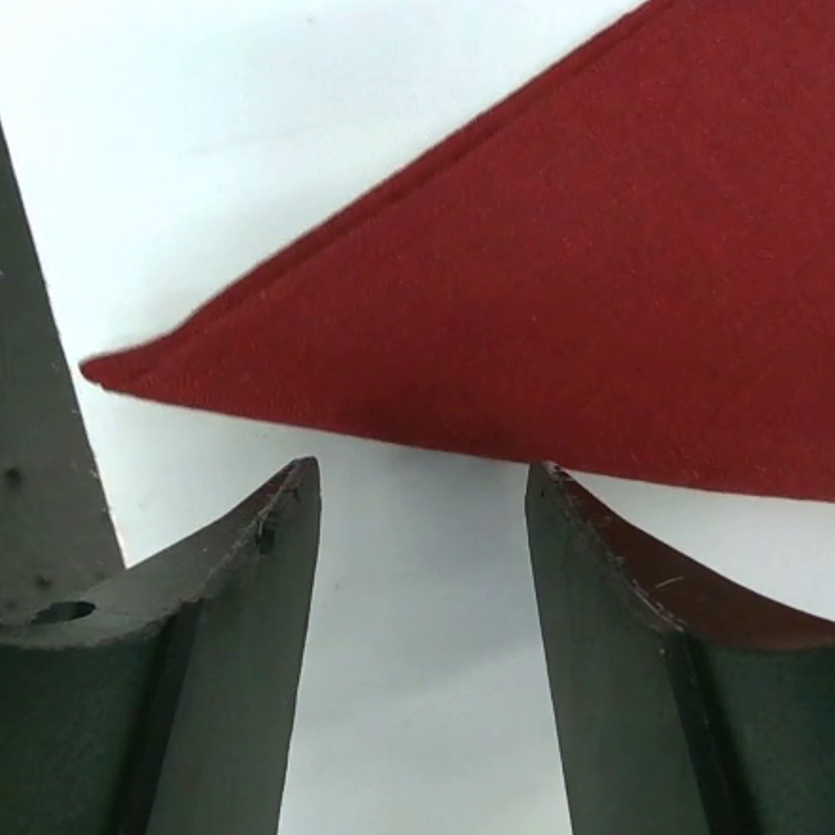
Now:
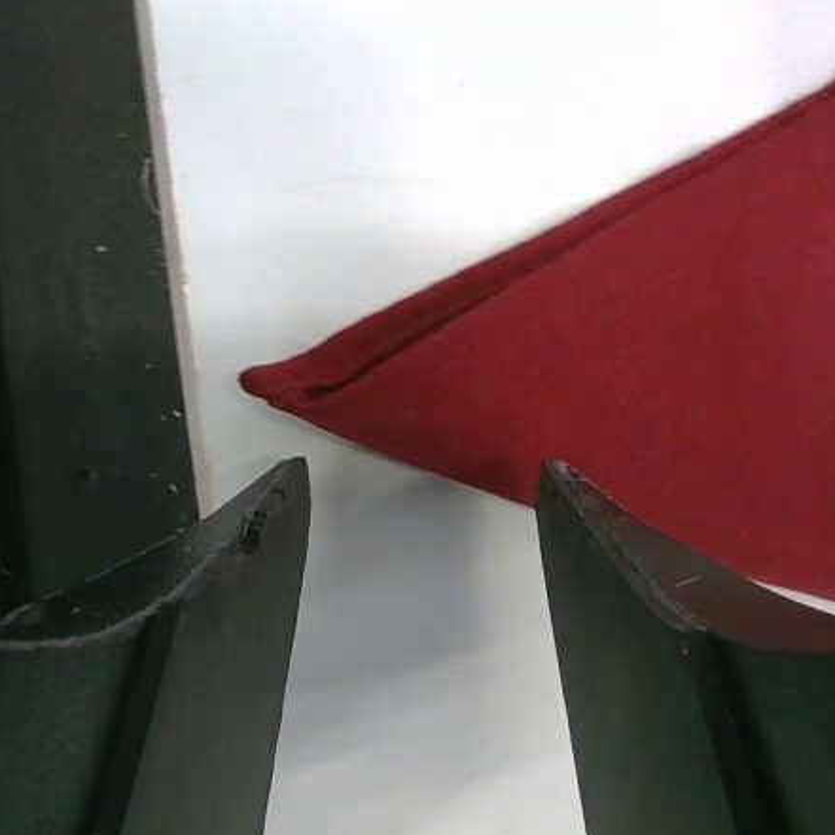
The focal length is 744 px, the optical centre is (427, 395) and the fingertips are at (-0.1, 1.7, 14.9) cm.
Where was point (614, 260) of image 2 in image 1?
[509, 166]
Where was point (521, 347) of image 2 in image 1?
[382, 285]
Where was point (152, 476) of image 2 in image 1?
[72, 466]
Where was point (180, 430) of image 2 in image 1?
[75, 423]
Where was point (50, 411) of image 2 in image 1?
out of view
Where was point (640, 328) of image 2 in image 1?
[551, 235]
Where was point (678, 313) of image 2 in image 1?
[606, 207]
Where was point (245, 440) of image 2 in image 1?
[115, 425]
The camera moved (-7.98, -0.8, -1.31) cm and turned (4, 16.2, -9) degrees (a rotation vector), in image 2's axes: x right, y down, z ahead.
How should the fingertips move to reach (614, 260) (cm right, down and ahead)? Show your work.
In image 1: (509, 166)
Lens distortion: small
Corrected for the turn = (509, 166) rotated by (-4, -16.2, 9) degrees = (329, 220)
Shift in x = 329 - 614 = -285 px
Pixels from centre = 329 - 427 = -98 px
Depth = (focal length * move right - pixels from centre * move ahead) / shift = (744 * (-7.98) - (-98) * (-1.31)) / (-285) = (-5937.12 - 128.38) / (-285) = -6065.5 / (-285) = 21.3 cm
Right of the camera = (x - centre x) * depth / focal length = (614 - 427) * 21.3 / 744 = 5.4 cm
Down from the camera = (y - centre y) * depth / focal length = (260 - 395) * 21.3 / 744 = -3.9 cm
Offset = (right, down, depth) - fingertips = (5.4, -3.9, 21.3) - (-0.1, 1.7, 14.9) = (5.5, -5.6, 6.4) cm
Between the fingers? no
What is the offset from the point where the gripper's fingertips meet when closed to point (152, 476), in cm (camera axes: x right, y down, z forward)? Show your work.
In image 1: (72, 466)
Lens distortion: small
Corrected for the turn = (72, 466) rotated by (-4, -16.2, 9) degrees = (-253, 452)
Shift in x = -253 - 152 = -405 px
Pixels from centre = -253 - 427 = -680 px
Depth = (focal length * move right - pixels from centre * move ahead) / shift = (744 * (-7.98) - (-680) * (-1.31)) / (-405) = (-5937.12 - 890.8) / (-405) = -6827.92 / (-405) = 16.9 cm
Right of the camera = (x - centre x) * depth / focal length = (152 - 427) * 16.9 / 744 = -6.2 cm
Down from the camera = (y - centre y) * depth / focal length = (476 - 395) * 16.9 / 744 = 1.8 cm
Offset = (right, down, depth) - fingertips = (-6.2, 1.8, 16.9) - (-0.1, 1.7, 14.9) = (-6.1, 0.1, 2.0) cm
Between the fingers? no
